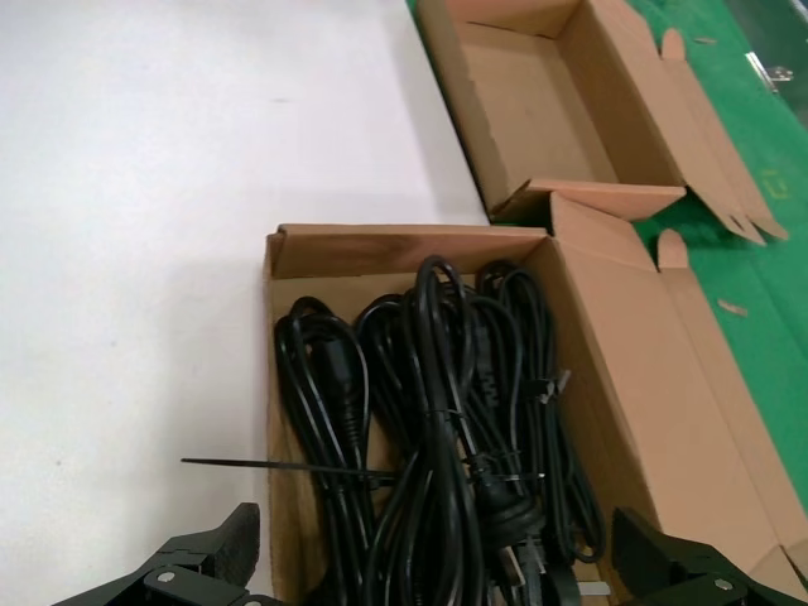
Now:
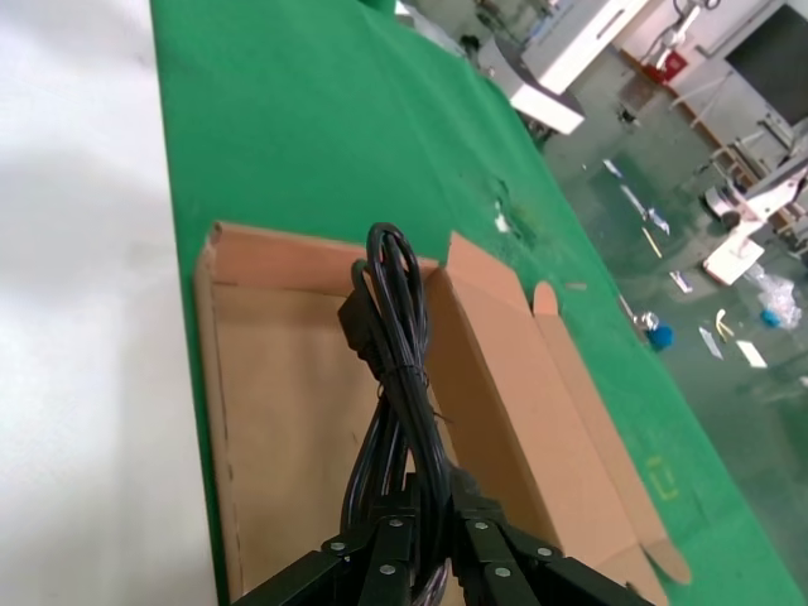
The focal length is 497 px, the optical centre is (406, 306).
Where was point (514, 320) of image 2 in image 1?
[644, 53]
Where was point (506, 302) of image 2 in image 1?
[638, 40]
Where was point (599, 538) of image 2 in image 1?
[708, 185]
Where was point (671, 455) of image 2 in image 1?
[786, 171]
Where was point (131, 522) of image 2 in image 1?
[418, 126]
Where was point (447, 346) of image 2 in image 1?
[591, 59]
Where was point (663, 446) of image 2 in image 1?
[779, 164]
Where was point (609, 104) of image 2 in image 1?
out of view
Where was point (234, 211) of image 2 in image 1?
out of view
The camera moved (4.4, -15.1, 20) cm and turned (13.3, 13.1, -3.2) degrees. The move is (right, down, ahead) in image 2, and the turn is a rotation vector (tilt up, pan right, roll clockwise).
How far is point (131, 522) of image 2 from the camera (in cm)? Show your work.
In image 1: (418, 126)
Lens distortion: small
Without the rotation = (418, 126) rotated by (-13.3, -13.1, 3.2) degrees = (312, 244)
Shift in y = 244 - 522 = -278 px
Pixels from centre = 244 - 306 = -62 px
Depth = (focal length × move down - pixels from centre × move ahead) / shift = (497 × (-15.1) - (-62) × 20) / (-278) = (-7504.7 - (-1240)) / (-278) = -6264.7 / (-278) = 22.5 cm
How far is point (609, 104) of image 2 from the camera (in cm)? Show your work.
In image 1: out of view, so can't triangulate
Depth ≈ 479.2 cm
